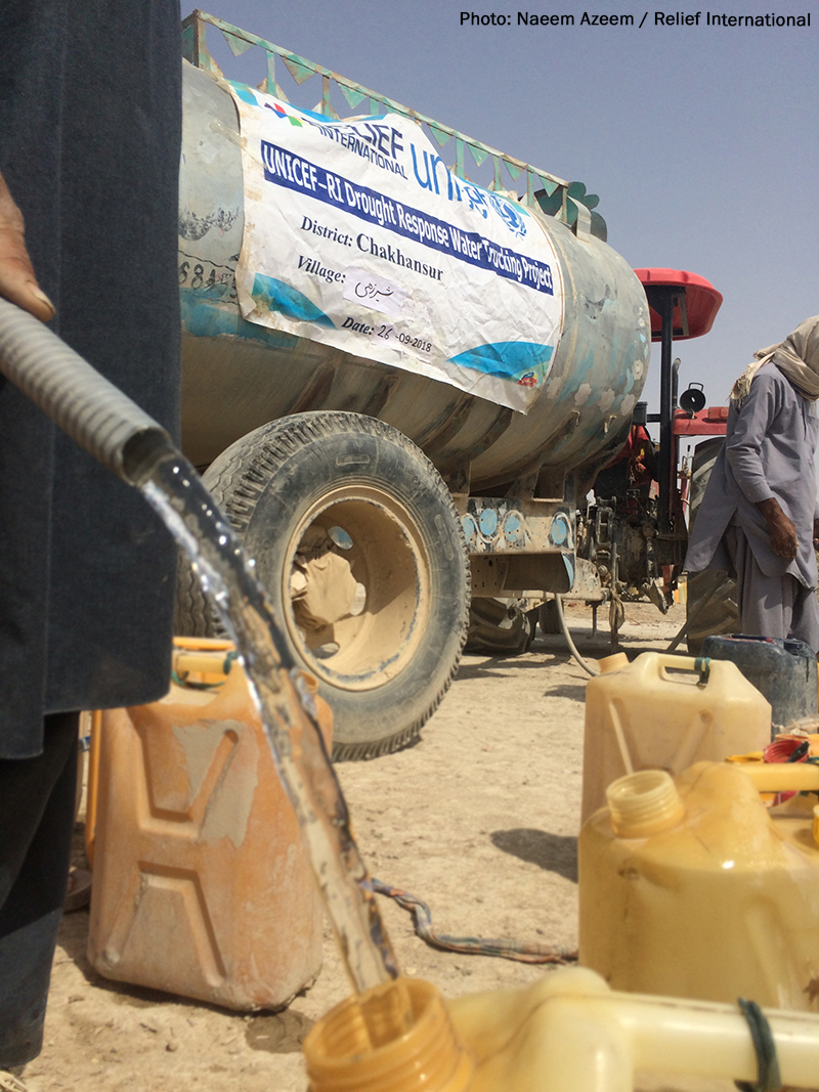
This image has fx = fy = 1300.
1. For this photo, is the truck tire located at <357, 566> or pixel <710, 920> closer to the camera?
pixel <710, 920>
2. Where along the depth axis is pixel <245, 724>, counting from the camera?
243.9 cm
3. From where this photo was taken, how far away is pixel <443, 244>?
417.4 cm
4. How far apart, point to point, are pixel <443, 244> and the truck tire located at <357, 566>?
107.3 cm
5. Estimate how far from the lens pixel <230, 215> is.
361.6 cm
